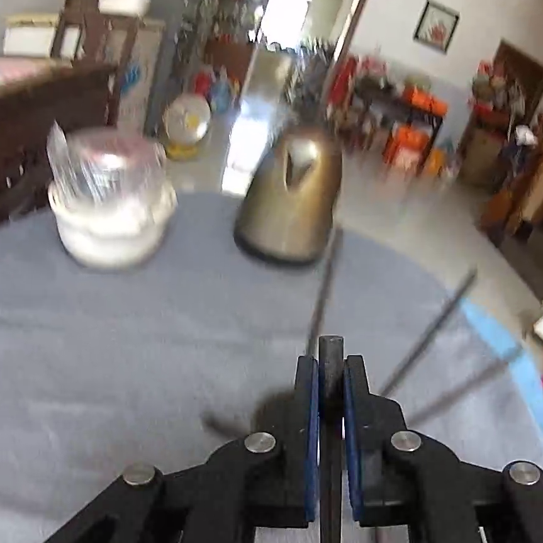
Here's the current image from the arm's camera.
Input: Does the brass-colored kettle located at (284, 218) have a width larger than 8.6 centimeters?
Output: Yes
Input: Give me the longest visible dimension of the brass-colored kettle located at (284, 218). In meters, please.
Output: Approx. 0.210 meters
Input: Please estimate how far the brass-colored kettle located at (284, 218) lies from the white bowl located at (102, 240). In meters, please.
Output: Approx. 0.261 meters
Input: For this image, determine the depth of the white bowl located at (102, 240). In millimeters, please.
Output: Approx. 419 millimeters
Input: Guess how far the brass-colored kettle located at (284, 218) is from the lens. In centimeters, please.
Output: Approx. 56.3 centimeters
